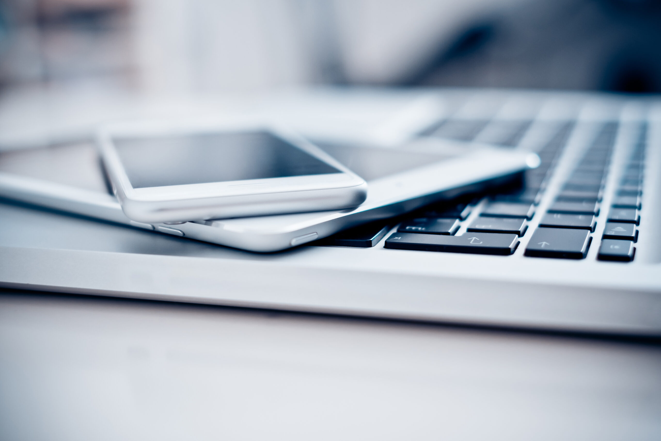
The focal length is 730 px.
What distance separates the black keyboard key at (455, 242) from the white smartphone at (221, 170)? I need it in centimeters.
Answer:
6.7 centimeters
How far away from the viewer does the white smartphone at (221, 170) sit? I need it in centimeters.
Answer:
I'd say 20.1 centimeters.
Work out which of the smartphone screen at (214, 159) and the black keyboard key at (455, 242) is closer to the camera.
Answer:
Closer: the black keyboard key
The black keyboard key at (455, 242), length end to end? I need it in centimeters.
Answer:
close to 3.3 centimeters
